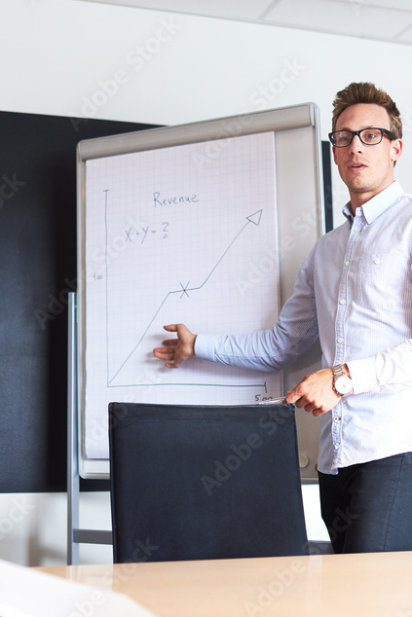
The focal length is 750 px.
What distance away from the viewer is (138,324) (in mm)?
2896

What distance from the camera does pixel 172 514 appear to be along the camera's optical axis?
1.54m

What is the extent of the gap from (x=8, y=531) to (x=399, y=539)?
1715mm

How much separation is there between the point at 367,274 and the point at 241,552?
1047mm

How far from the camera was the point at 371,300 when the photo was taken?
2.28 m

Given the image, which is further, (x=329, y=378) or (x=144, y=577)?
(x=329, y=378)

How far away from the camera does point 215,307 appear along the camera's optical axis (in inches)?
112

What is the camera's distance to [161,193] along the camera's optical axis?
297cm

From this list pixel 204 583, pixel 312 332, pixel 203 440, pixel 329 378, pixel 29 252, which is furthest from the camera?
pixel 29 252

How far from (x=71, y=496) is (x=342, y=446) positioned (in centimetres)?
123

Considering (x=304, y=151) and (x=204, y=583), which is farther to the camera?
(x=304, y=151)

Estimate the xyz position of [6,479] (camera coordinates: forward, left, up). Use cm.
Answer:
(311, 83, -71)

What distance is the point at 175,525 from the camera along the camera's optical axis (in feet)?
5.03

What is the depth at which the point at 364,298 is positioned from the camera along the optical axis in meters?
2.30

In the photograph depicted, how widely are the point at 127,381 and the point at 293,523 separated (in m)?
1.36

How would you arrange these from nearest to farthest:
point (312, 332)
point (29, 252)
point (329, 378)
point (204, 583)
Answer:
point (204, 583), point (329, 378), point (312, 332), point (29, 252)

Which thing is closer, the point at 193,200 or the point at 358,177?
the point at 358,177

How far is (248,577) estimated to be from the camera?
1.13 metres

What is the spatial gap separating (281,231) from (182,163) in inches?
19.5

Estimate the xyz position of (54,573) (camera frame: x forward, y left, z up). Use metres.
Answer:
(1.13, 0.23, -0.39)

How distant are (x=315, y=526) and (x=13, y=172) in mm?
2091

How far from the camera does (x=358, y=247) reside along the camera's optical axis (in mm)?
2376

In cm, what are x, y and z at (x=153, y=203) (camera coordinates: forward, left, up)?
(296, 21, 42)
